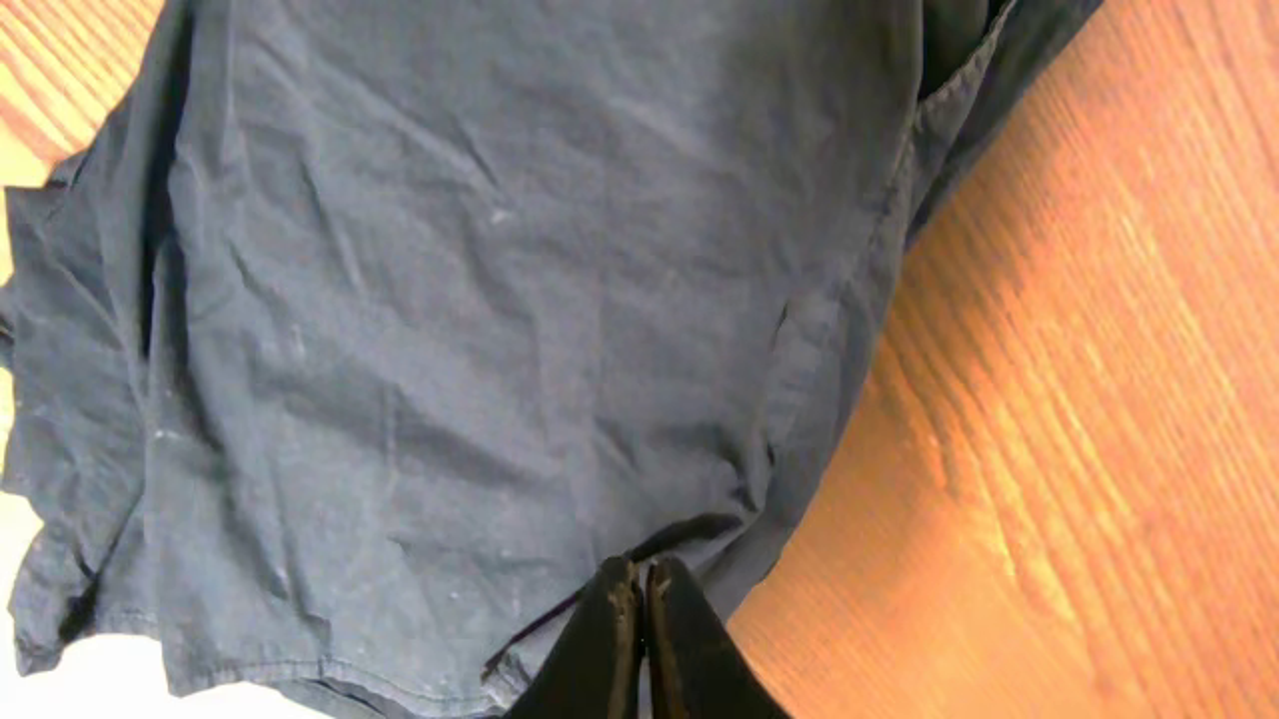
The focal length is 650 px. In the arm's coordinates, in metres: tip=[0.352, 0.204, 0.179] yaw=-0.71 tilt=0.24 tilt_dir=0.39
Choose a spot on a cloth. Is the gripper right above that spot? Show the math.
Cloth: pixel (446, 296)
Where the gripper would land: (596, 346)
Error right in the image ~ -0.058 m
Error up in the image ~ 0.018 m
Image right, in the arm's axes = (cos(yaw), sin(yaw)) = (cos(-0.71), sin(-0.71)) = (0.758, -0.652)
Image up, in the arm's axes = (-sin(yaw), cos(yaw)) = (0.652, 0.758)
Move = error right * image right + error up * image up = -0.058 * (0.758, -0.652) + 0.018 * (0.652, 0.758) = (-0.032, 0.051) m
New position = tip + move = (0.352, 0.204) + (-0.032, 0.051) = (0.320, 0.255) m
Length of the move = sqrt((-0.032)**2 + 0.051**2) = 0.060 m
Lined up (within 0.02 m)? 0.060 >= 0.02, so no
